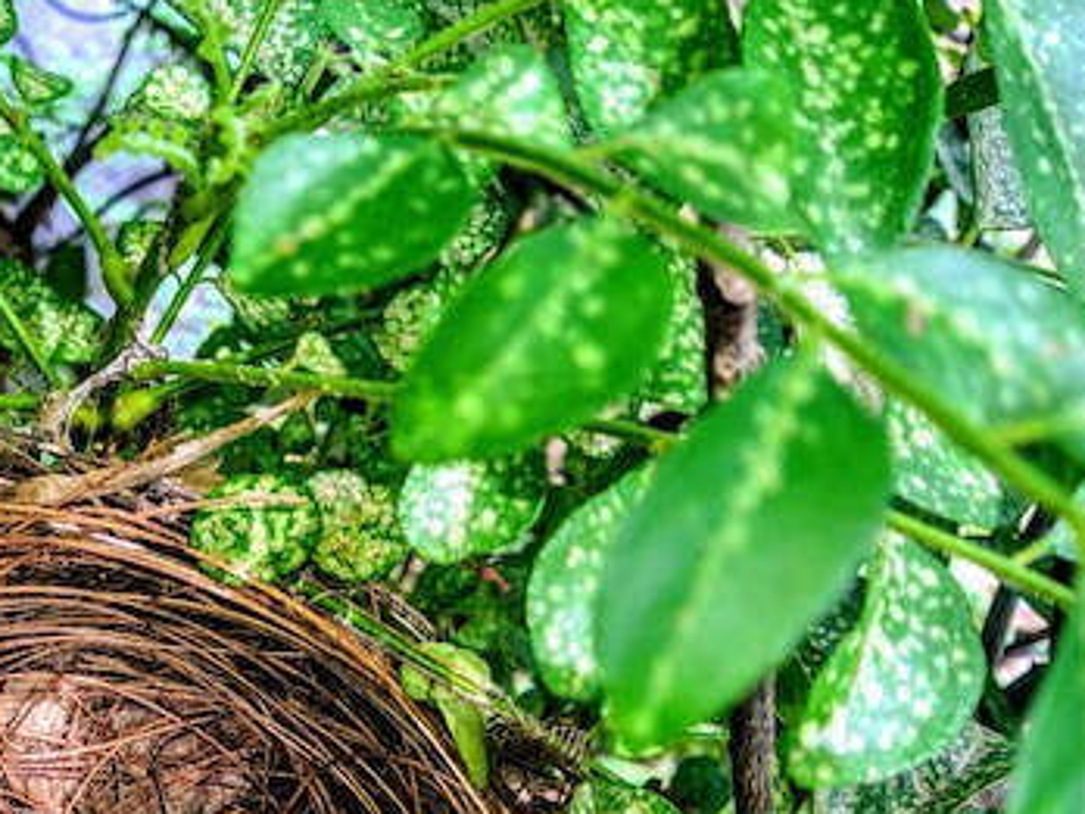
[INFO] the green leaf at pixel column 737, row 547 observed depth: 21.0 cm
